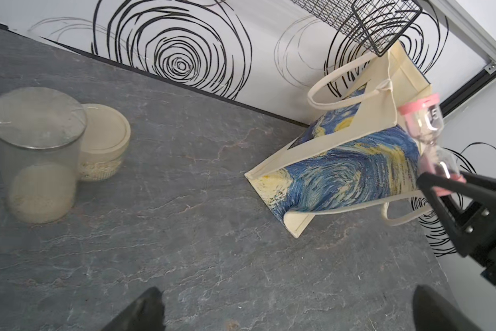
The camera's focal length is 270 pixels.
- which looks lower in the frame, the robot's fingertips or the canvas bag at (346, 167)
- In the frame, the robot's fingertips appear lower than the canvas bag at (346, 167).
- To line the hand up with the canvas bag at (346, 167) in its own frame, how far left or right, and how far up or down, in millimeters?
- Move the gripper 104 mm right and 159 mm down.
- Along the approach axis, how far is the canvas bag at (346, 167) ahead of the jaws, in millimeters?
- It's 336 mm.
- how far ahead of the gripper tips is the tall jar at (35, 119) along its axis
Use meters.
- Looks like 0.164 m.
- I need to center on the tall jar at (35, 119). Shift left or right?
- That's left.
